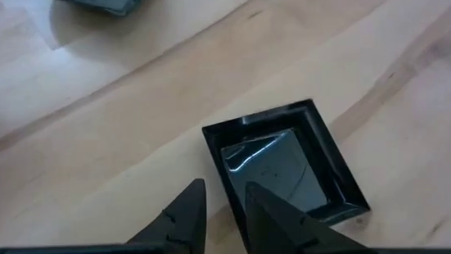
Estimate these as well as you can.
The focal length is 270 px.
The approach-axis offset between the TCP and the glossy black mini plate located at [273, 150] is 3.4 centimeters.
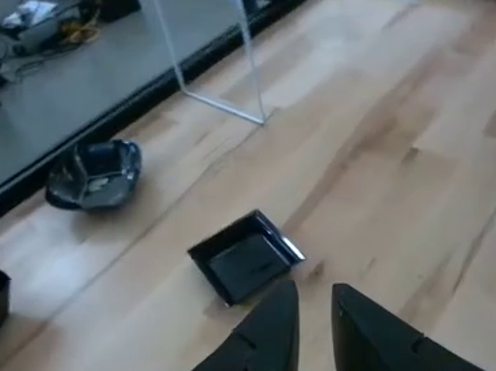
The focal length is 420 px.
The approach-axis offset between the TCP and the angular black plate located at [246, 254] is 18.4 centimeters.
